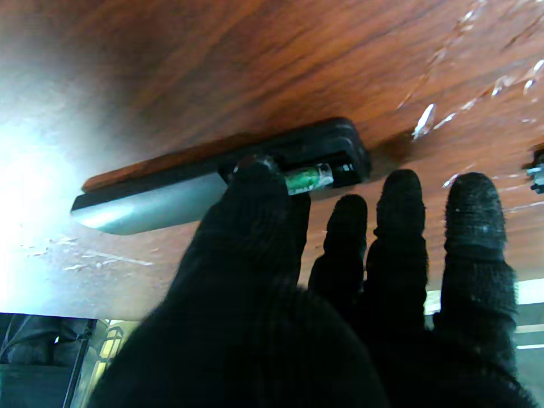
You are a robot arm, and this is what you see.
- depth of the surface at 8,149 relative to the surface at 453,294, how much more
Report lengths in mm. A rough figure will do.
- About 38 millimetres
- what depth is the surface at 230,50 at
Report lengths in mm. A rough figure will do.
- About 92 millimetres
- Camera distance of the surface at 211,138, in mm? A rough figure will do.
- About 129 millimetres
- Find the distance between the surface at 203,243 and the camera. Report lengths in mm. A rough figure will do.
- About 79 millimetres
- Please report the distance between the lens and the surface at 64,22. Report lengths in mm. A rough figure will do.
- About 87 millimetres
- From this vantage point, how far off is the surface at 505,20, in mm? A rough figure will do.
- About 79 millimetres
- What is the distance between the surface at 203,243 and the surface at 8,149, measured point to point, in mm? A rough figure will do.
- About 117 millimetres
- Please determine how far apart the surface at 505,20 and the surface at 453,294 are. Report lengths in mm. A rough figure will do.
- About 85 millimetres
